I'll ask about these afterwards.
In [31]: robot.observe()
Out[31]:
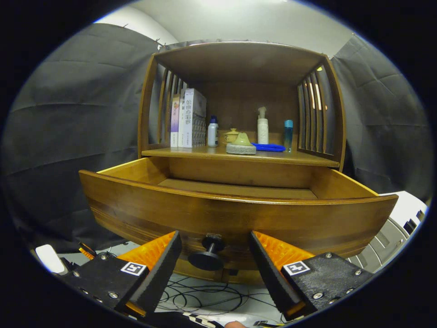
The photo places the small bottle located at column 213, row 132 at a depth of 0.555 m.
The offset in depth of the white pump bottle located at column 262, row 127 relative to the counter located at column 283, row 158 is 0.241 m.
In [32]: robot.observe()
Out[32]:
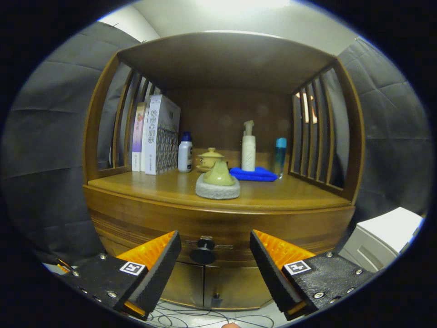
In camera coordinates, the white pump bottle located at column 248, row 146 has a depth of 0.465 m.
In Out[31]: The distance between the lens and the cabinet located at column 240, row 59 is 0.402 m.
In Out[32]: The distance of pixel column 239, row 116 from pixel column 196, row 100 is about 0.187 m.
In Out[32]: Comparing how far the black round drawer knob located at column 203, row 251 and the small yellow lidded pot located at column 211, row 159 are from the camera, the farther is the small yellow lidded pot.
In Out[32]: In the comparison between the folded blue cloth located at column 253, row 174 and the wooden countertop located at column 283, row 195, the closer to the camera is the wooden countertop.
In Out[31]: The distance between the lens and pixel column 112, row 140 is 0.770 m.
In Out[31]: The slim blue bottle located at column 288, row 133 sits 0.540 m from the camera.
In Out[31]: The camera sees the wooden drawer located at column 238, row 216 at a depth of 0.135 m.
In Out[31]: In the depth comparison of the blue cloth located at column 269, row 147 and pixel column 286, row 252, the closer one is pixel column 286, row 252.
